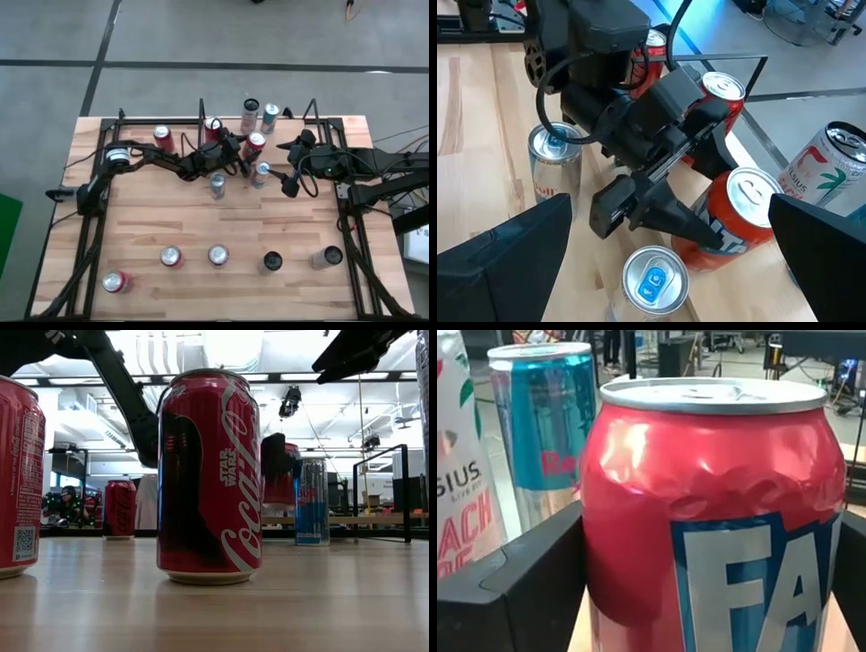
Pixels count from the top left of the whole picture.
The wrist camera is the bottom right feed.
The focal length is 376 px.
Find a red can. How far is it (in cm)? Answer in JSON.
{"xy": [712, 519], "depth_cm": 6.6}
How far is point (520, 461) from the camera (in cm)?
19.1
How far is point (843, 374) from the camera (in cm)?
358.2
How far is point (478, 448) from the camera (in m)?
0.14
